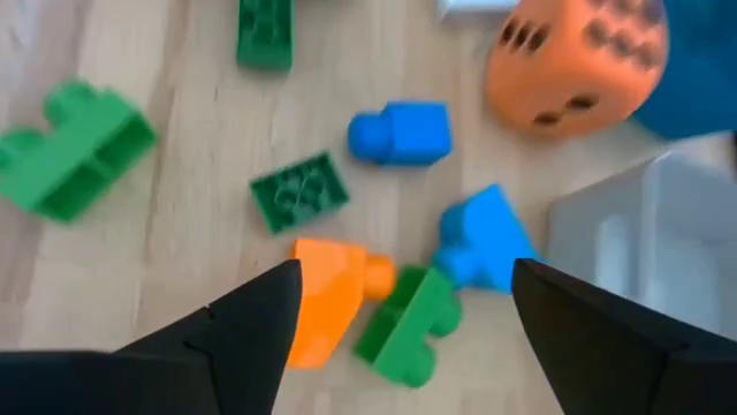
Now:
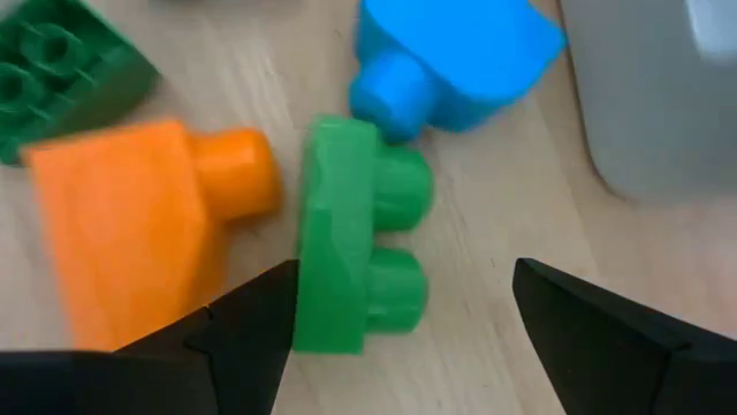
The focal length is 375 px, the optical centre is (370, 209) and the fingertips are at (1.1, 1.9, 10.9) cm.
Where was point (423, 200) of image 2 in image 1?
[456, 324]
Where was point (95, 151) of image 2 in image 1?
[326, 248]
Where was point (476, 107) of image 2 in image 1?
[490, 283]
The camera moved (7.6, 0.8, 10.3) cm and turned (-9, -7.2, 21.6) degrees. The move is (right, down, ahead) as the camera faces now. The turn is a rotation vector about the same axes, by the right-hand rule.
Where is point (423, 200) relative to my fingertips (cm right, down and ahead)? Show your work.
Match in image 1: (456, 324)
Lens distortion: small
Without the rotation = (456, 324) rotated by (9, 7.2, -21.6) degrees = (530, 218)
Shift in x = 530 - 423 = 107 px
Pixels from centre = 530 - 370 = 160 px
Depth = (focal length * move right - pixels from centre * move ahead) / shift = (375 * 7.6 - 160 * 10.3) / 107 = (2850 - 1648) / 107 = 1202 / 107 = 11.2 cm
Right of the camera = (x - centre x) * depth / focal length = (423 - 370) * 11.2 / 375 = 1.6 cm
Down from the camera = (y - centre y) * depth / focal length = (200 - 209) * 11.2 / 375 = -0.3 cm
From the fingertips = (right, down, depth) - fingertips = (1.6, -0.3, 11.2) - (1.1, 1.9, 10.9) = (0.5, -2.2, 0.3) cm
Would the fingertips close on that exact spot? no
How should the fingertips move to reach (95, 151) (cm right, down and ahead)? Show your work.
Match in image 1: (326, 248)
Lens distortion: small
Without the rotation = (326, 248) rotated by (9, 7.2, -21.6) degrees = (379, 195)
Shift in x = 379 - 95 = 284 px
Pixels from centre = 379 - 370 = 9 px
Depth = (focal length * move right - pixels from centre * move ahead) / shift = (375 * 7.6 - 9 * 10.3) / 284 = (2850 - 92.7) / 284 = 2757.3 / 284 = 9.7 cm
Right of the camera = (x - centre x) * depth / focal length = (95 - 370) * 9.7 / 375 = -7.1 cm
Down from the camera = (y - centre y) * depth / focal length = (151 - 209) * 9.7 / 375 = -1.5 cm
From the fingertips = (right, down, depth) - fingertips = (-7.1, -1.5, 9.7) - (1.1, 1.9, 10.9) = (-8.2, -3.4, -1.2) cm
Would the fingertips close on that exact spot? no
